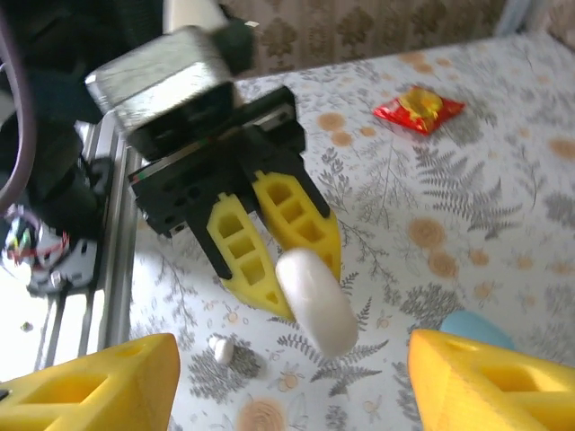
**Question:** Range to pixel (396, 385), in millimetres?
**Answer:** ~295 millimetres

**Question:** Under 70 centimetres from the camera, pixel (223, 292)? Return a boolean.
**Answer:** True

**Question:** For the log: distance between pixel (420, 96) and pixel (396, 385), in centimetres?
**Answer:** ~38.4 centimetres

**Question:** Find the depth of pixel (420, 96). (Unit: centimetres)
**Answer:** ~49.6 centimetres

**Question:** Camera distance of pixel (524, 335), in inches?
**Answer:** ~12.3 inches

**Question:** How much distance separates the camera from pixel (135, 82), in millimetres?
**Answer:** ~109 millimetres

